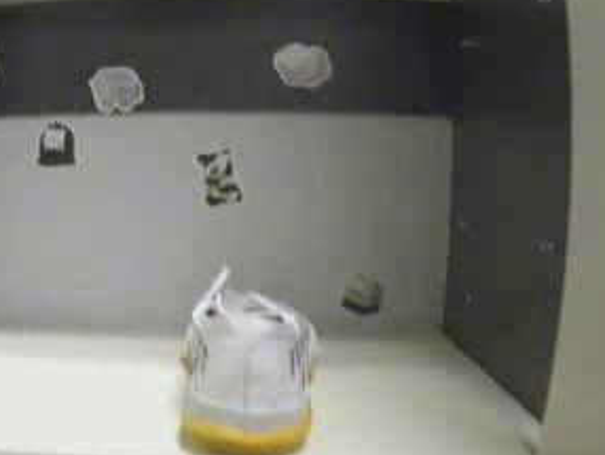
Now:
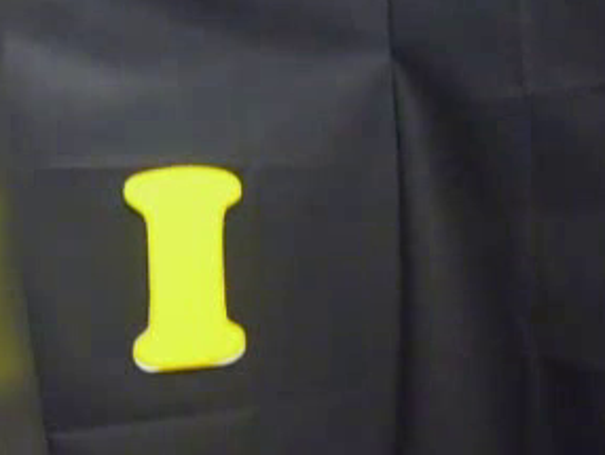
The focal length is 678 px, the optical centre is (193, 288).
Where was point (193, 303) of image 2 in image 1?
hidden
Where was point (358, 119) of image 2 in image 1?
out of view
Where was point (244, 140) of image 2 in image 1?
out of view
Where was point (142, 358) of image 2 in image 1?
hidden
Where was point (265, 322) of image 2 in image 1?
out of view
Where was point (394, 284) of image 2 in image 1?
out of view
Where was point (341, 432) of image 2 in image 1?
out of view
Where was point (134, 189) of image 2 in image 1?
hidden
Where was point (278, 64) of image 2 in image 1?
out of view
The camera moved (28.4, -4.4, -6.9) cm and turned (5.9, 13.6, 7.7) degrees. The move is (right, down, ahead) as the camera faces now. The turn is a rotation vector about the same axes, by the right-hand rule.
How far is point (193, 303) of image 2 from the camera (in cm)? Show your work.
Same point in image 1: hidden, so can't triangulate
Estimated depth ≈ 90.5 cm
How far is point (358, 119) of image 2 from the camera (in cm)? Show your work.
Same point in image 1: out of view, so can't triangulate
Estimated depth ≈ 96.8 cm
